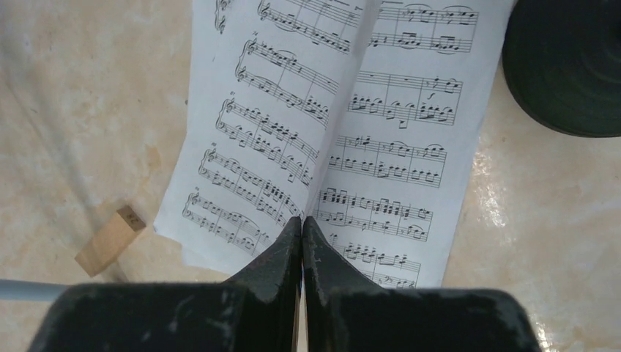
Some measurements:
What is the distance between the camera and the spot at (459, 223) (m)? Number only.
0.219

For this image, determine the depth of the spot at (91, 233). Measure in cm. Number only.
29.7

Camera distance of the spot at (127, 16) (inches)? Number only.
9.6

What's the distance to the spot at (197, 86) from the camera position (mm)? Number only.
242

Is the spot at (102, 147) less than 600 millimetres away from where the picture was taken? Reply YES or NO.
YES

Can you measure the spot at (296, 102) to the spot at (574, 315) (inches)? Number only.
9.5

